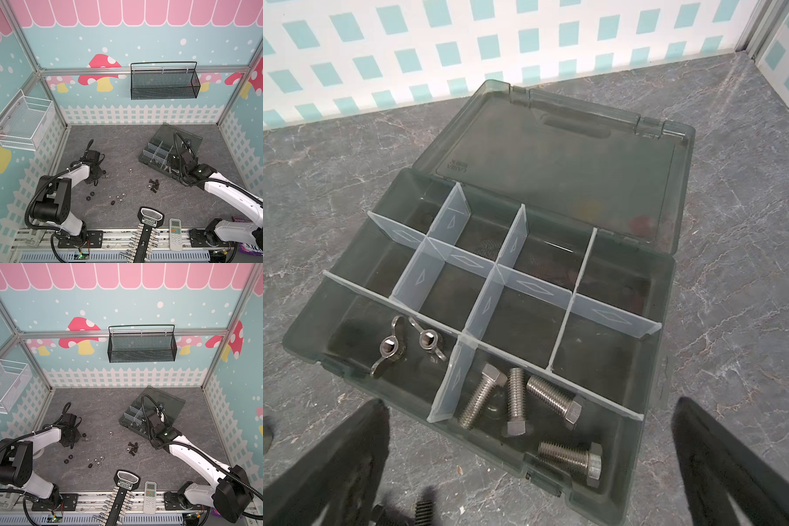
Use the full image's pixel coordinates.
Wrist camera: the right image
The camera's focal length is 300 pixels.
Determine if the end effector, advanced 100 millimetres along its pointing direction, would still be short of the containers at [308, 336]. yes
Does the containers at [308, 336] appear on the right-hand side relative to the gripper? no
